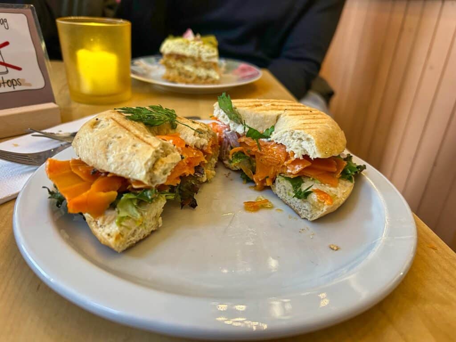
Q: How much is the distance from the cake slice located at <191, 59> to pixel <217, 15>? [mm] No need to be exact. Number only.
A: 200
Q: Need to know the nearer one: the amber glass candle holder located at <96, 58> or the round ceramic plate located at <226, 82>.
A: amber glass candle holder
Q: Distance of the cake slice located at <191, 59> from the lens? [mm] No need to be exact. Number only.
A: 601
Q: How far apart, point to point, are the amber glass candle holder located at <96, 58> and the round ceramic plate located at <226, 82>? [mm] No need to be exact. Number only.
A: 168
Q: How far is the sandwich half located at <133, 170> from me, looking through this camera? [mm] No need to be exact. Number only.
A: 307
